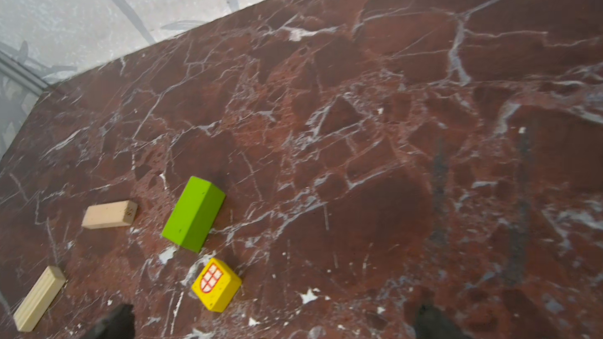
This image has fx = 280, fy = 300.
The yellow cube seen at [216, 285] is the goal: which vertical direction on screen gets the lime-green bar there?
Down.
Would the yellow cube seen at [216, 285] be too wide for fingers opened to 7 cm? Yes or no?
No.
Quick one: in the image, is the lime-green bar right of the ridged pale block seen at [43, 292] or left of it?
Right.
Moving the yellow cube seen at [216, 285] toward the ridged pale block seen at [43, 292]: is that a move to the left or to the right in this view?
Left.
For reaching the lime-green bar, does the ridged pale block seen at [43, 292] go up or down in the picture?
Up.
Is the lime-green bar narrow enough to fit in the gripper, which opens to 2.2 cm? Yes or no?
No.
